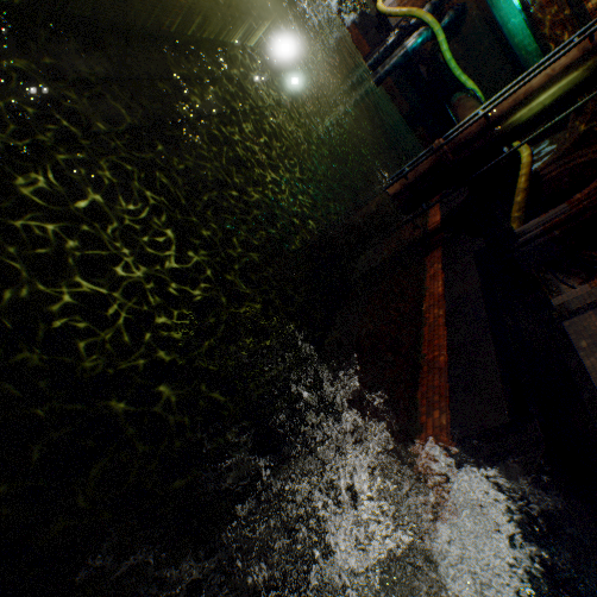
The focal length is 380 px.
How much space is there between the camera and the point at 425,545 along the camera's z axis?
3601 mm

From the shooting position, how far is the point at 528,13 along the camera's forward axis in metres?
13.6

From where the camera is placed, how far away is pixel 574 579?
3.26 metres

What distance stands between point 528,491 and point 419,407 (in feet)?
6.96

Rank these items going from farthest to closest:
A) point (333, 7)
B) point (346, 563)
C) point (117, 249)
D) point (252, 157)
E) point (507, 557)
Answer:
point (333, 7) > point (252, 157) > point (117, 249) > point (346, 563) > point (507, 557)

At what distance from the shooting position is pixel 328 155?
22310mm

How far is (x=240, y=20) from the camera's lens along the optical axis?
610 inches

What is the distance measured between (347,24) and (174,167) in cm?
1653

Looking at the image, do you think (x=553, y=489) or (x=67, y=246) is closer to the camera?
(x=553, y=489)

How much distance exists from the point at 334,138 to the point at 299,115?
9.09ft

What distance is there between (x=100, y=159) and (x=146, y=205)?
134 cm

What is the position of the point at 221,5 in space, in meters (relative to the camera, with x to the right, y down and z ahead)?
(-2.60, -9.92, 13.62)

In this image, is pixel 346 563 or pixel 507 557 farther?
pixel 346 563

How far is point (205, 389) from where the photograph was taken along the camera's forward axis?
7583 mm

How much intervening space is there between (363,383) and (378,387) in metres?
0.51

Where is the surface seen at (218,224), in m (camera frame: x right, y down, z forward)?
(-2.35, -2.15, 11.34)

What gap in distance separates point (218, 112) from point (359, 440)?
42.6 ft

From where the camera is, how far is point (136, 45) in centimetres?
1128

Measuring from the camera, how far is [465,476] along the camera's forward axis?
12.5 ft

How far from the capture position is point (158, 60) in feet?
39.8

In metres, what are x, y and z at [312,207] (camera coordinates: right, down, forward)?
(0.60, -3.88, 16.72)

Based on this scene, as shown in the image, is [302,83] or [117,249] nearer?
[117,249]

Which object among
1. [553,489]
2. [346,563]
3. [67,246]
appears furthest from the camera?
[67,246]
